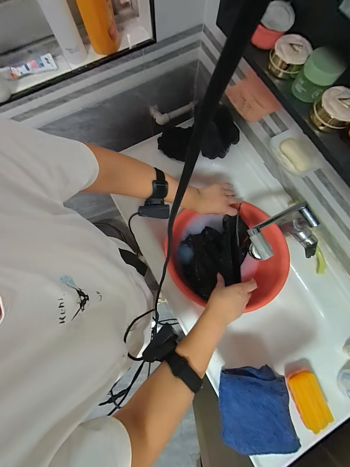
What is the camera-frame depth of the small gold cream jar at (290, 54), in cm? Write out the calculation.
Edges: (301, 36), (275, 77)
Actual size across the line of sight ≈ 9.8 cm
Size in the image = √((301 - 275)² + (77 - 36)²) = 49 px
Focal length ≈ 180 px
Depth = focal length × actual size / size in the image = 180 × 9.8 / 49 = 36.0 cm
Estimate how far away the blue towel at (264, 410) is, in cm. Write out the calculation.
Edges: (261, 366), (261, 455)
Actual size across the line of sight ≈ 23.5 cm
Size in the image = 455 - 366 = 89 px
Depth = focal length × actual size / size in the image = 180 × 23.5 / 89 = 47.5 cm
